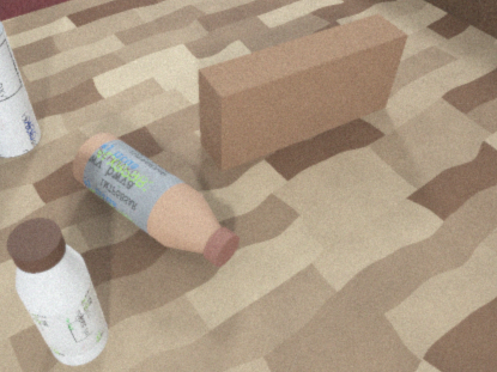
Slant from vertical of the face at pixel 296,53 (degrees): 90 degrees
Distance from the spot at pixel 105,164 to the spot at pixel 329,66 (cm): 22.3 cm
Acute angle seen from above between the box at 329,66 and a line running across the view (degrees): 30 degrees
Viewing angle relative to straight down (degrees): 41 degrees
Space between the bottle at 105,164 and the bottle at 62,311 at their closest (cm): 7.0 cm
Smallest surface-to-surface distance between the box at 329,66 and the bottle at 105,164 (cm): 5.4 cm
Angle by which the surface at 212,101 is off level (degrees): 90 degrees
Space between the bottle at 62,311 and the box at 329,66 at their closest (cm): 17.8 cm
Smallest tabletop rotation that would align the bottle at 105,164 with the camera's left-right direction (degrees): 38 degrees
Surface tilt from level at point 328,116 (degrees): 90 degrees
